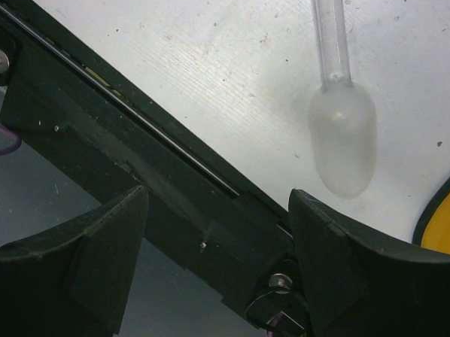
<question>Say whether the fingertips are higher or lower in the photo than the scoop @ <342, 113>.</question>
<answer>Lower.</answer>
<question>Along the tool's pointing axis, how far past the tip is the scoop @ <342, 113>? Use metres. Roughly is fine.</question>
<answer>Around 0.13 metres.</answer>
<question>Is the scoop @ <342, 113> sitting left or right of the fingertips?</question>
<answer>Right.</answer>
